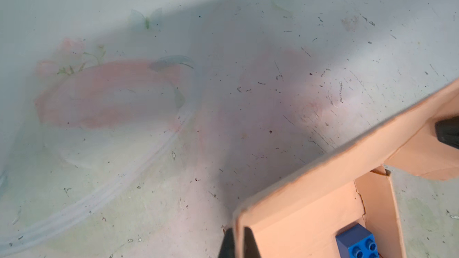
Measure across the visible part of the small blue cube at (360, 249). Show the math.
True size ≈ 3.9 cm
Endpoints: (340, 256), (376, 244)
Size in the image = sqrt((376 - 340)^2 + (256 - 244)^2) = 38 px
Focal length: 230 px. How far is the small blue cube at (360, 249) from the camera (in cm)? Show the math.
Distance from the camera = focal length * true size / size in the image = 230 * 3.9 / 38 = 23.6 cm
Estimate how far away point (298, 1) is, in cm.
34.8
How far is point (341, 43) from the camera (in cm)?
33.6
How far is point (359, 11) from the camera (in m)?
0.356
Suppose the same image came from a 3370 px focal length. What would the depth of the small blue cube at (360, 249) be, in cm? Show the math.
Distance from the camera = focal length * true size / size in the image = 3370 * 3.9 / 38 = 345.9 cm
